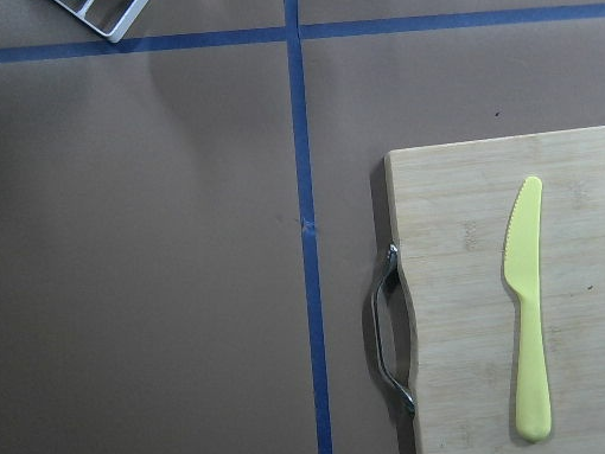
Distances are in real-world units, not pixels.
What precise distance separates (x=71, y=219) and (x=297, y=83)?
0.182 metres

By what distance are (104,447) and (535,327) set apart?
0.304 m

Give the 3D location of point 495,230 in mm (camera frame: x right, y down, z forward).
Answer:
(129, 2, 373)

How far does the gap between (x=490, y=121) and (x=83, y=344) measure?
321mm

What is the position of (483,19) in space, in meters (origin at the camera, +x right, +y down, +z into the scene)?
(0.126, -0.144, 0.389)

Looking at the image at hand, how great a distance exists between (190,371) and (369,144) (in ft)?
0.658

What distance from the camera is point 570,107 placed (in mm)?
388

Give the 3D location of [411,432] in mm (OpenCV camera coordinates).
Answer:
(75, 142, 379)

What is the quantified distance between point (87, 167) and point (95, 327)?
4.36 inches

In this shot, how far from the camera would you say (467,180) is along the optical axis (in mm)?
374

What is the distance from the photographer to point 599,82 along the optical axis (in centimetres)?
38.8

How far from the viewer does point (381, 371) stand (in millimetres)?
380

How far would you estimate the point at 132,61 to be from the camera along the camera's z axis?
384mm

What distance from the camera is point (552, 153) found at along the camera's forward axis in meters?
0.374

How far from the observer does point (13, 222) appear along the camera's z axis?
1.242 ft

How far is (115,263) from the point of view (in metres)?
0.379

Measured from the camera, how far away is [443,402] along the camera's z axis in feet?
1.216

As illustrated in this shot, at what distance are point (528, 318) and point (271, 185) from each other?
0.195m
